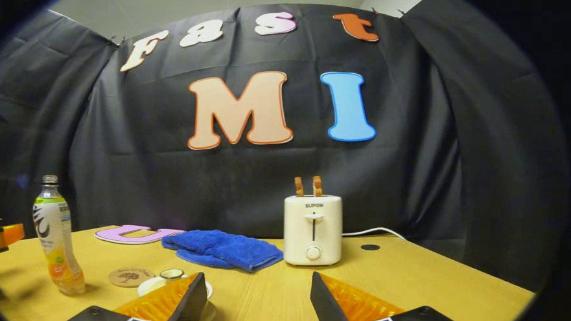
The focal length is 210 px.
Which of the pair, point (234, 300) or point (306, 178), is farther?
point (306, 178)

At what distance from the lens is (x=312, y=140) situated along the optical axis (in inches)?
27.96

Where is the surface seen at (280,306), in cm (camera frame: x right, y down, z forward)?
(0.0, 23.8, 22.8)

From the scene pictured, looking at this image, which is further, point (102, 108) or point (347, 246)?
point (102, 108)

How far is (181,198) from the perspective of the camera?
0.741 m

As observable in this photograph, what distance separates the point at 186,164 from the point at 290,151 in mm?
405

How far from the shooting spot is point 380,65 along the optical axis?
2.420ft

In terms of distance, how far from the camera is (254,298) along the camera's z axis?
0.823ft

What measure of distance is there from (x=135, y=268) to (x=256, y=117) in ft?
2.112

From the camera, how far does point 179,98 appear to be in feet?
2.498

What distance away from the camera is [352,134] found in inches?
27.59

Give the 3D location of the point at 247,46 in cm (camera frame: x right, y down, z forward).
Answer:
(-14.9, -58.7, 78.8)

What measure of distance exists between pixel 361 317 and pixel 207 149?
75.3 cm

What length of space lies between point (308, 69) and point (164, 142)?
678 millimetres

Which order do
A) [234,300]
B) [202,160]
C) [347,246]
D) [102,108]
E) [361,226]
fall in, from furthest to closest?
[102,108] > [202,160] > [361,226] > [347,246] > [234,300]

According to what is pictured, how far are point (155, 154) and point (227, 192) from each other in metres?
0.384

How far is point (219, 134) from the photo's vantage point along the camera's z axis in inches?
28.47

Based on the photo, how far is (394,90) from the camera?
0.712m

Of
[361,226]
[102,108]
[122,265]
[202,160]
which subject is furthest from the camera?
[102,108]

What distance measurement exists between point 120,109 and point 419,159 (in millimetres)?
1414

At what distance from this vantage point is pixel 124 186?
74.4 centimetres

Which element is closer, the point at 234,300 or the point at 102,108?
the point at 234,300

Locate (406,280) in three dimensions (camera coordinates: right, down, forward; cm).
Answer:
(23.4, 23.6, 27.2)
